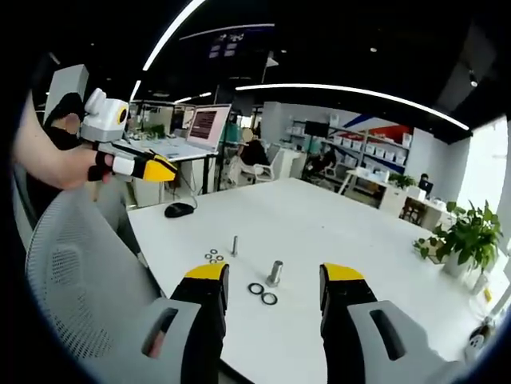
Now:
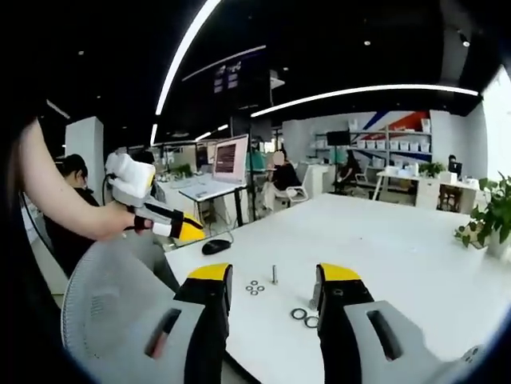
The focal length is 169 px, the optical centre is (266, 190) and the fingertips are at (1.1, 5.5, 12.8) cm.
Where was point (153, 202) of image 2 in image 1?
[122, 144]
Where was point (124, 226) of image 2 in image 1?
[87, 166]
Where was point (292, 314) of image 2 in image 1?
[249, 288]
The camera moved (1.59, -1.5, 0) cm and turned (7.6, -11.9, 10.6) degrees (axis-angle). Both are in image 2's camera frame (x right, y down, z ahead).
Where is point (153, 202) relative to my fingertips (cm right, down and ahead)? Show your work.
In image 1: (122, 144)
Lens distortion: too large to triangulate
Depth by eye: about 26.9 cm
Right of the camera: about -21.4 cm
Down from the camera: about 2.3 cm
From the fingertips = (right, down, depth) - fingertips = (-21.4, 2.3, 26.9) - (1.1, 5.5, 12.8) = (-22.5, -3.2, 14.1) cm
Is that point where the fingertips would close? no
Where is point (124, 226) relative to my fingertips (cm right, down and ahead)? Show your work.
In image 1: (87, 166)
Lens distortion: too large to triangulate
Depth by eye: about 20.2 cm
Right of the camera: about -23.5 cm
Down from the camera: about 5.8 cm
From the fingertips = (right, down, depth) - fingertips = (-23.5, 5.8, 20.2) - (1.1, 5.5, 12.8) = (-24.6, 0.3, 7.4) cm
Is that point where the fingertips would close? no
